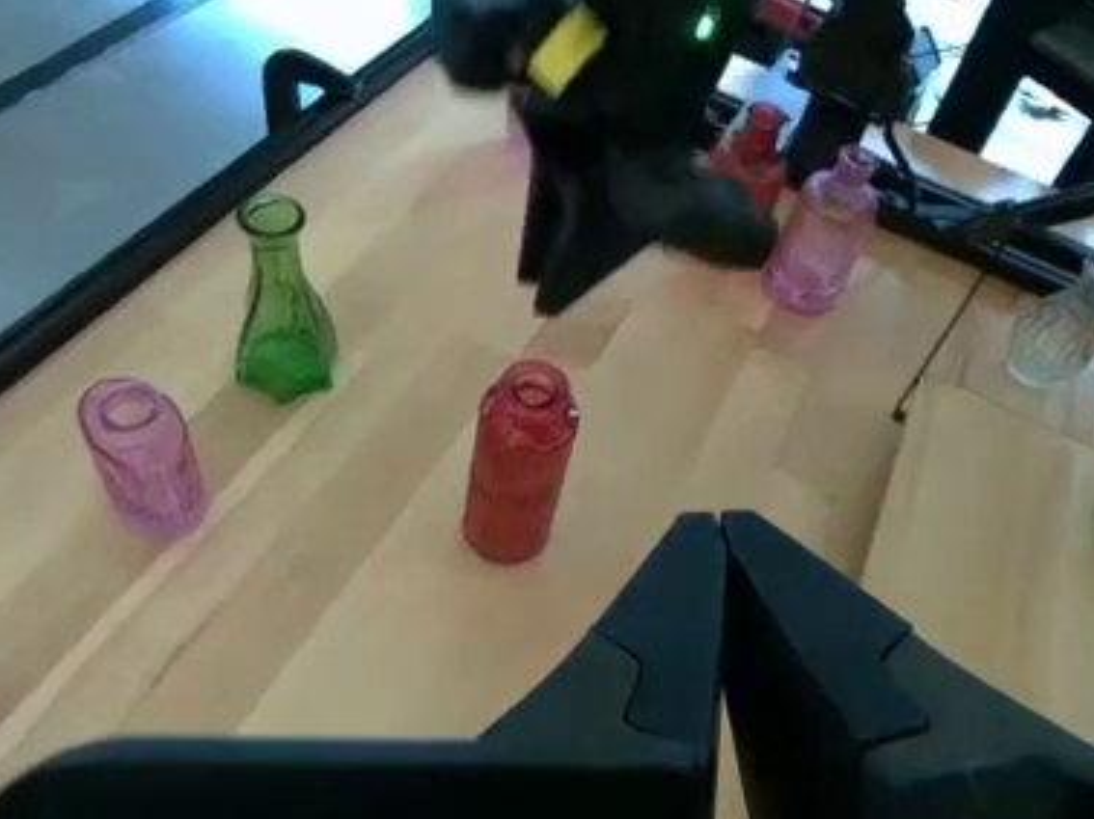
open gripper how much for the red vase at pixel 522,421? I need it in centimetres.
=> 4.8 cm
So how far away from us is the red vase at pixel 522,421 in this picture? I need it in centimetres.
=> 46.1 cm
